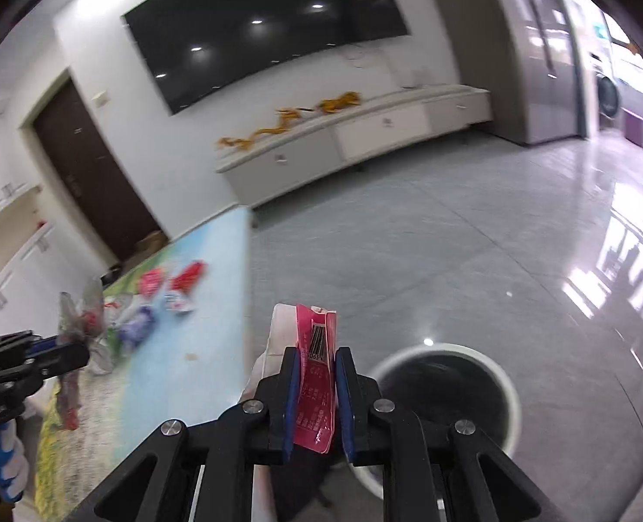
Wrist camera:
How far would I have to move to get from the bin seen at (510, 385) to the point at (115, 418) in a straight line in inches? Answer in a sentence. The point at (115, 418) lies at a distance from the bin seen at (510, 385) of about 20.8 inches.
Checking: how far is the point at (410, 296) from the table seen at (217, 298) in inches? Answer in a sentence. The point at (410, 296) and the table seen at (217, 298) are 24.5 inches apart.
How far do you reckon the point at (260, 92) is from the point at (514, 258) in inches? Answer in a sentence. From the point at (260, 92) to the point at (514, 258) it is 59.5 inches.
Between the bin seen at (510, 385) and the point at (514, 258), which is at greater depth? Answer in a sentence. Checking the bin seen at (510, 385) against the point at (514, 258), the farther from the camera turns out to be the point at (514, 258).
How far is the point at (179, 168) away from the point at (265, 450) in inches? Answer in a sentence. The 3D distance between the point at (179, 168) and the point at (265, 450) comes to 68.7 inches.
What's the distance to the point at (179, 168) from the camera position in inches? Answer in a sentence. The range from the camera to the point at (179, 168) is 56.4 inches.
